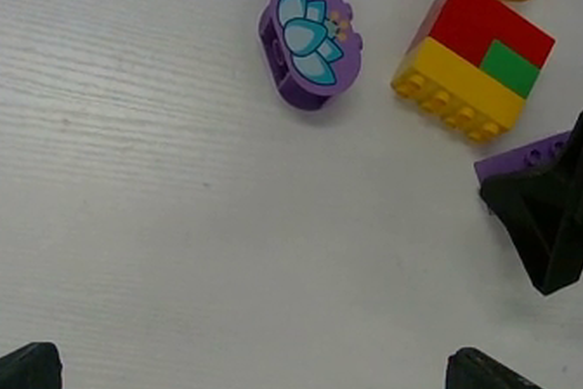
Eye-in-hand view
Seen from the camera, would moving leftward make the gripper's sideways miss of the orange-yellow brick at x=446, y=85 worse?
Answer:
Yes
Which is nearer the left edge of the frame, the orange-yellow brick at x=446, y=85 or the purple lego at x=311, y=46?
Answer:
The purple lego
